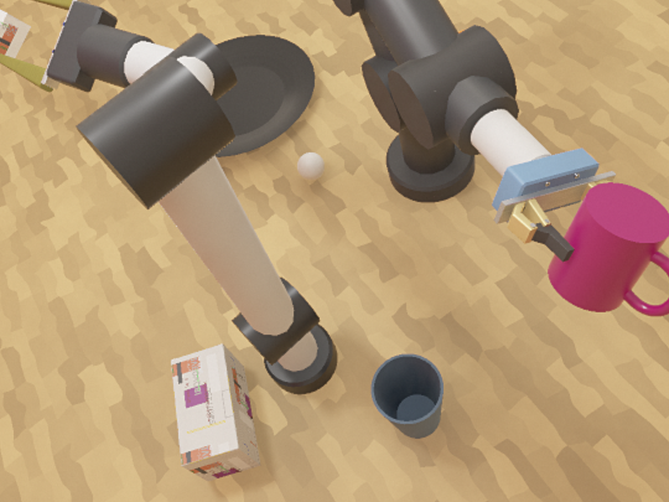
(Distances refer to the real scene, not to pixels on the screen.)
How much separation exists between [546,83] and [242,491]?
2.282 ft

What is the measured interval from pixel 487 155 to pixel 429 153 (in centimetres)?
22.1

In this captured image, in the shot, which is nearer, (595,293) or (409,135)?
(595,293)

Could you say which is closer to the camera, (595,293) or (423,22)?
(595,293)

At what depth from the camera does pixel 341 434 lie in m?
0.79

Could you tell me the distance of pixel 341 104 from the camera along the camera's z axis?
1048mm

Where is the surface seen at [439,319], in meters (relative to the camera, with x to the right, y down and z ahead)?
(0.129, 0.084, 0.831)

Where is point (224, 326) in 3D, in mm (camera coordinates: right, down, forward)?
(-145, 100, 892)

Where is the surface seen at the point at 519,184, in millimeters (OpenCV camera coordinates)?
(159, -57, 579)

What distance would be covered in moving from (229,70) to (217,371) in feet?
1.10

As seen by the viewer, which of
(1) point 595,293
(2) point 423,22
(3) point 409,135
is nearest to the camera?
(1) point 595,293

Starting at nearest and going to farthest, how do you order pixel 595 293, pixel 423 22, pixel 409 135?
1. pixel 595 293
2. pixel 423 22
3. pixel 409 135

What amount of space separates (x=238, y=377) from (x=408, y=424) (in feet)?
0.76

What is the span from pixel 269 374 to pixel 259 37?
0.61 meters

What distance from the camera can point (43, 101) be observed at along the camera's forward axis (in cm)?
121.2

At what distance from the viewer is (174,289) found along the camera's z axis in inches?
37.02

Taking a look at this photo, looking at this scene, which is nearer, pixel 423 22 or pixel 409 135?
pixel 423 22

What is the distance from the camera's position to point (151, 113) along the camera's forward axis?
394mm

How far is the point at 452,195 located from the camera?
909mm

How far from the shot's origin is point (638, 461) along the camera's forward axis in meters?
0.70

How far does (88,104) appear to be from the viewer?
118.0 centimetres

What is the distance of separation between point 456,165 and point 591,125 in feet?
0.66

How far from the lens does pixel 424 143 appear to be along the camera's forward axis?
2.360 ft
